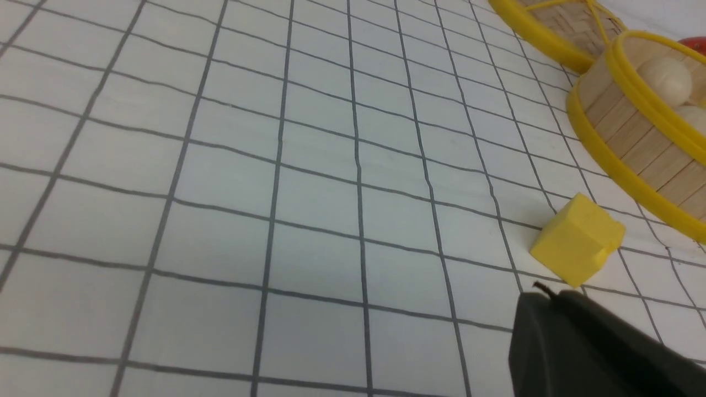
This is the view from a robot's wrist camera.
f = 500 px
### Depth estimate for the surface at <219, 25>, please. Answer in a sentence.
It's about 327 mm away.

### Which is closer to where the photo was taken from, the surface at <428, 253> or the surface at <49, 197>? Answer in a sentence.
The surface at <49, 197> is nearer the lens.

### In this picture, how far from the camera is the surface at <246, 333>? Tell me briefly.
Roughly 198 mm.

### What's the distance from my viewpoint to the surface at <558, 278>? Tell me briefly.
298 mm.

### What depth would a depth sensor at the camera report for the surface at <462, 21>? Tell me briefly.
492 mm, roughly.

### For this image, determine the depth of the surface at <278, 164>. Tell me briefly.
Maybe 266 mm.

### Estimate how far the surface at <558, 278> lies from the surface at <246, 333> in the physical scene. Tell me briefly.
Close to 193 mm.

